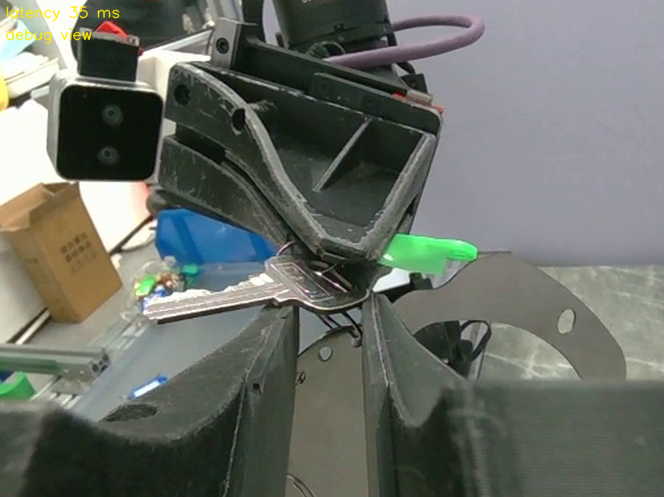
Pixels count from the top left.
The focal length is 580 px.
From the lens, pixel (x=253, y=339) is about 11.0 cm away.
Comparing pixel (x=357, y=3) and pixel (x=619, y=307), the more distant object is pixel (x=619, y=307).
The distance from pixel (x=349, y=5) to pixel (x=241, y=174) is 11.9 cm.
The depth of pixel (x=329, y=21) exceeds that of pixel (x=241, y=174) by 7.0 cm.
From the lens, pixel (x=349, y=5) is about 26.9 cm away.
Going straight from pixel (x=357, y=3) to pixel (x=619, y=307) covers 52.1 cm.
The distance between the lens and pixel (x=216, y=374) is 9.2 cm.
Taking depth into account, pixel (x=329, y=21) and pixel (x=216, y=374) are 21.9 cm apart.
